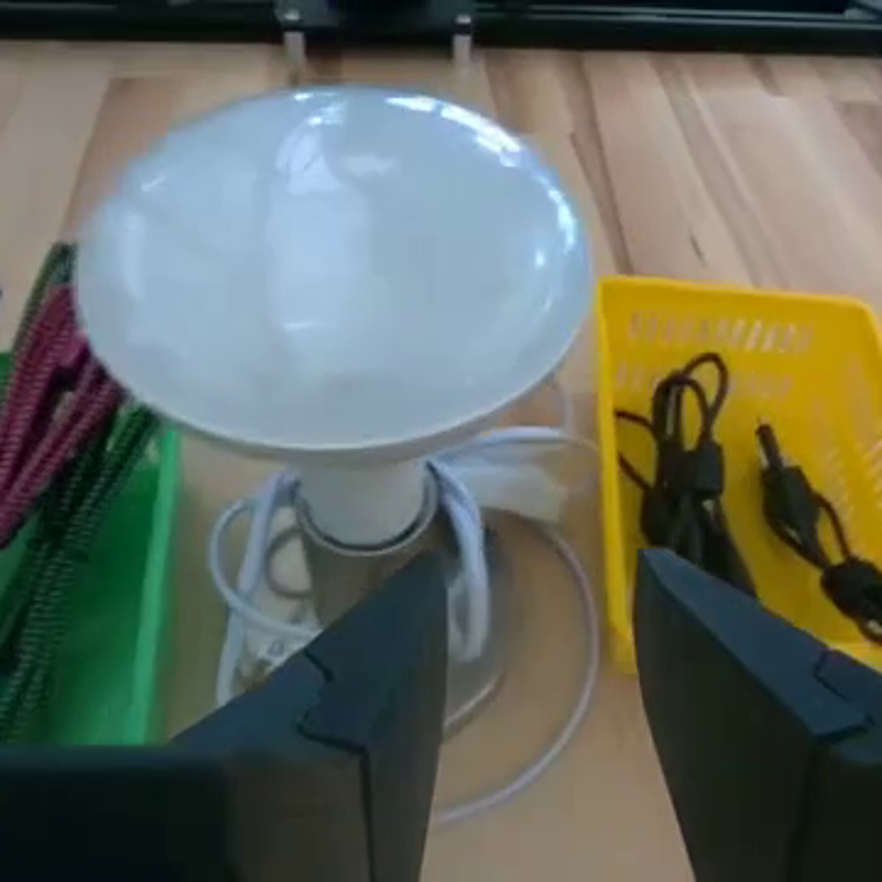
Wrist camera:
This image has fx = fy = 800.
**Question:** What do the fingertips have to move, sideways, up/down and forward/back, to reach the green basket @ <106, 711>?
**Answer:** left 0.124 metres, down 0.108 metres, forward 0.105 metres

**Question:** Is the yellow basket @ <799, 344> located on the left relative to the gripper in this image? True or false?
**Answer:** false

